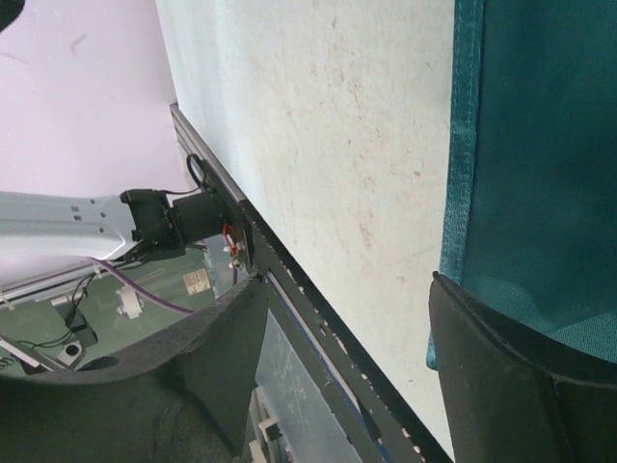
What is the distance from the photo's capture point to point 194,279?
962 millimetres

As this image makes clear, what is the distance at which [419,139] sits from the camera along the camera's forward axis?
18.3 cm

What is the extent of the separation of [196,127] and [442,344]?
1.952ft

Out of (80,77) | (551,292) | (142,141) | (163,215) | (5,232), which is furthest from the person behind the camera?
(142,141)

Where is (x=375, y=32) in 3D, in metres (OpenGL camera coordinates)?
(0.031, 0.091, -0.188)

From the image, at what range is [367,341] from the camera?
0.31 metres

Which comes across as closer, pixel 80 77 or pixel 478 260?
pixel 478 260

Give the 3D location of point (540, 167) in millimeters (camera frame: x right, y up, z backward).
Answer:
(73, 20, -123)

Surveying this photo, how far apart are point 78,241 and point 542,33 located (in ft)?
1.50

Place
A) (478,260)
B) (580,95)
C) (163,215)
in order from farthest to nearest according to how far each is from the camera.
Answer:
(163,215) > (478,260) > (580,95)

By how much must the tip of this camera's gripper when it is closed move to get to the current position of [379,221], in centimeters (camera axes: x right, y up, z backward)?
(2.7, 2.3, -8.9)

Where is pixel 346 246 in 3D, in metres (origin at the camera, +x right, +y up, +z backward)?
(0.027, -0.010, -0.288)

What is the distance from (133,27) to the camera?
70.2 centimetres

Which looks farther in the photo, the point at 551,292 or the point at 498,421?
the point at 551,292

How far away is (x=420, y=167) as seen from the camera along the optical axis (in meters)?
0.19

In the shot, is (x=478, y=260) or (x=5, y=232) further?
(x=5, y=232)

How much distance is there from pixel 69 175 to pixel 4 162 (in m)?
0.09

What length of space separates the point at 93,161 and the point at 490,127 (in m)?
0.80

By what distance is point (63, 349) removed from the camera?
970 mm

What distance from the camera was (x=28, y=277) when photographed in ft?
2.82

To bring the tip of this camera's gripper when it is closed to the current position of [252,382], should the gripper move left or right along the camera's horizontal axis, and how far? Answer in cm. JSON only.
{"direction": "left", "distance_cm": 3.1}

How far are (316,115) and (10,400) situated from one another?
24.5cm

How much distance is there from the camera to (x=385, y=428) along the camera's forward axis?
32.2 centimetres

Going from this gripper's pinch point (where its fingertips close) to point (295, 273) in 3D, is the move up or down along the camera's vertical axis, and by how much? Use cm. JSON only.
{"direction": "down", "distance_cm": 2.5}

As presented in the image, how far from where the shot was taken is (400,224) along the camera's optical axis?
21.9 centimetres

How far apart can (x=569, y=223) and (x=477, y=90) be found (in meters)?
0.05

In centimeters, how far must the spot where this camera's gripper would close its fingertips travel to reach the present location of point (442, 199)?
6.4
